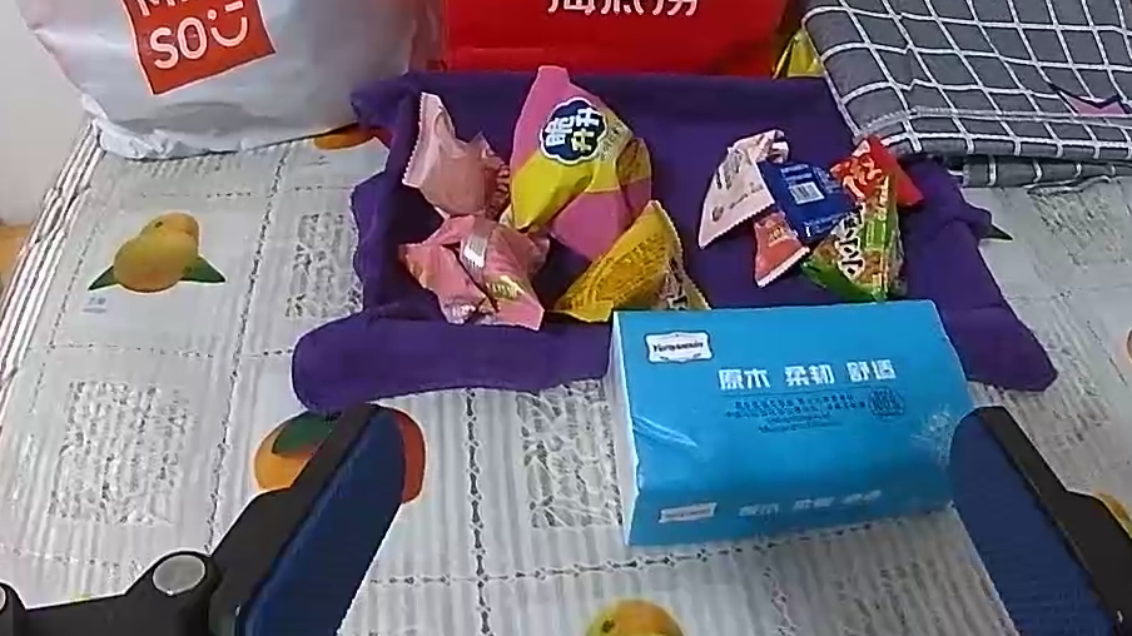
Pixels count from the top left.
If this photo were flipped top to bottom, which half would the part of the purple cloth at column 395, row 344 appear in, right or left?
left
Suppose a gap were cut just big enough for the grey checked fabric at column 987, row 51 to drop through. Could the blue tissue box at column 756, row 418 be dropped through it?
yes
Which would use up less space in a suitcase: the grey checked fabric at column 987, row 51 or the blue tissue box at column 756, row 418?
the blue tissue box
